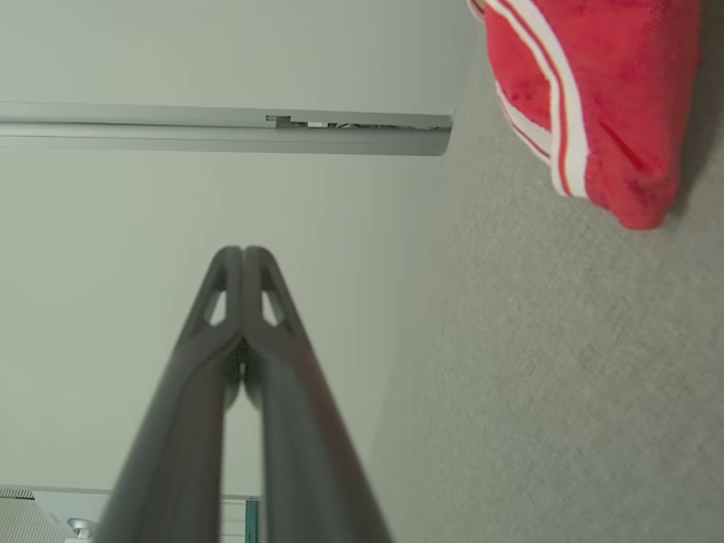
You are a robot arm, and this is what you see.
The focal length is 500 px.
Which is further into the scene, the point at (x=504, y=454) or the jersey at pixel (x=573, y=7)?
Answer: That's the point at (x=504, y=454).
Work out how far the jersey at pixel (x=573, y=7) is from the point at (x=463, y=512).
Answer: The distance is about 32.3 cm.
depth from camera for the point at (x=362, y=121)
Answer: Maybe 73.0 cm.
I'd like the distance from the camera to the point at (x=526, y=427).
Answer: Close to 28.8 cm.
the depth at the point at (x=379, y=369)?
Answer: About 109.3 cm.
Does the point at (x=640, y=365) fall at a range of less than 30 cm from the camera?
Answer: yes
